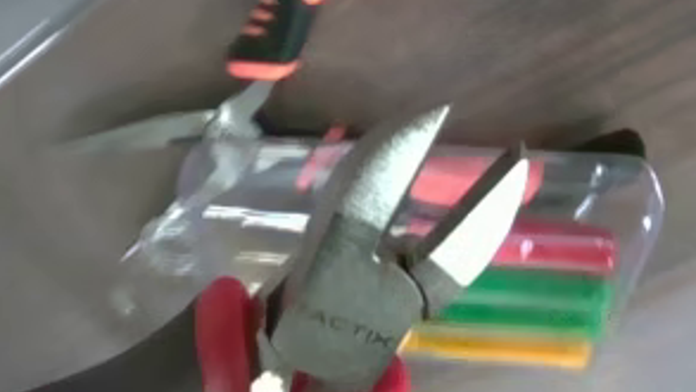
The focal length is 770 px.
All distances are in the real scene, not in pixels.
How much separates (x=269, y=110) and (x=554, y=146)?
8.0 cm

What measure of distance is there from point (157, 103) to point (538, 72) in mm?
108

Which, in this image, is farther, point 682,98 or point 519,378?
point 519,378

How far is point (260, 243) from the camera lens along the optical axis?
0.22 metres

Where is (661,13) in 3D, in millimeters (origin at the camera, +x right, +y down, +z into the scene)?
(79, -46, 199)

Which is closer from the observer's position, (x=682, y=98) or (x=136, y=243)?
(x=682, y=98)

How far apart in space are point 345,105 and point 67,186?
9.4cm

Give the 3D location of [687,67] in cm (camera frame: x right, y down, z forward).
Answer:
(8.8, -3.3, 20.4)

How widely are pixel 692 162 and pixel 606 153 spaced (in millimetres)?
27

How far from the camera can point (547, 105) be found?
0.21 m

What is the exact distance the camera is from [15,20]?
21.9cm

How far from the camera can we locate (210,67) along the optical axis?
219 millimetres

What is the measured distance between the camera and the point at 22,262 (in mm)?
256

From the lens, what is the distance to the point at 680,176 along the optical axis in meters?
0.22

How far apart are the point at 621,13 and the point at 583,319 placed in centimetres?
8.0

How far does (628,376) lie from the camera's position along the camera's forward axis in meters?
0.25

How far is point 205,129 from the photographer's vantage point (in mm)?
220

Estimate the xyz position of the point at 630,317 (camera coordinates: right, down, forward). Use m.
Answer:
(0.086, 0.037, 0.238)

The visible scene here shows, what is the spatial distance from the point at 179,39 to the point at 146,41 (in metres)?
0.01

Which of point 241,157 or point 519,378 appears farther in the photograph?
point 519,378

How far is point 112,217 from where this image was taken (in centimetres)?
24.4
